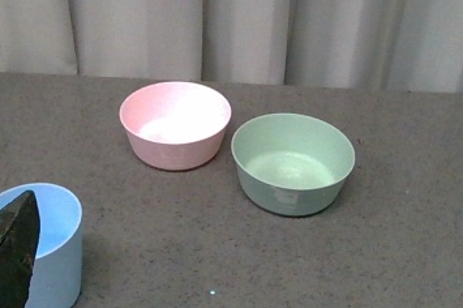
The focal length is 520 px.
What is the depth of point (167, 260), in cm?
44.3
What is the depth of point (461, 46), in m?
0.671
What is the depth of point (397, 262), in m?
0.443
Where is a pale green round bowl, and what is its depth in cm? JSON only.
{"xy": [295, 159], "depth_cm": 55.2}
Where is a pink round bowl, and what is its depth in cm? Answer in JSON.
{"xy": [174, 122], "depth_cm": 61.1}
